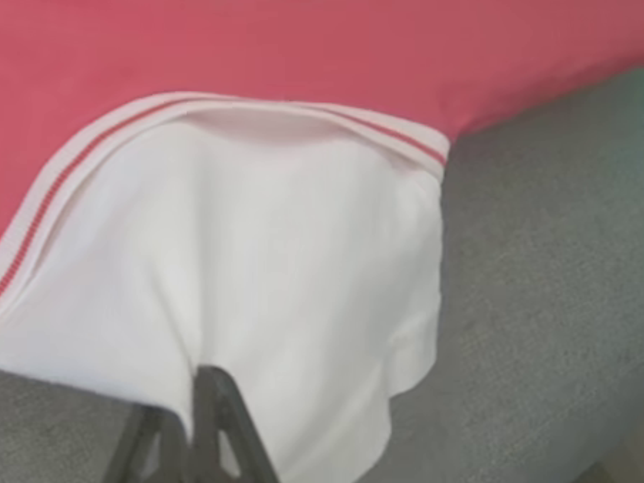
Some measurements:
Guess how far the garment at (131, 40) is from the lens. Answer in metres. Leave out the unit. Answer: 0.218
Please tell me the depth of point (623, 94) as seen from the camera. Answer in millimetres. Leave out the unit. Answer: 365
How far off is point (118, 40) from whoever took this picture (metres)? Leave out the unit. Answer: 0.216
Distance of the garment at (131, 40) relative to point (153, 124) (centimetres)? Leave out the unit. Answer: 7.8
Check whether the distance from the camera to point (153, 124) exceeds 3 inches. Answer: yes
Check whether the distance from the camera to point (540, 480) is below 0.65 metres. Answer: yes
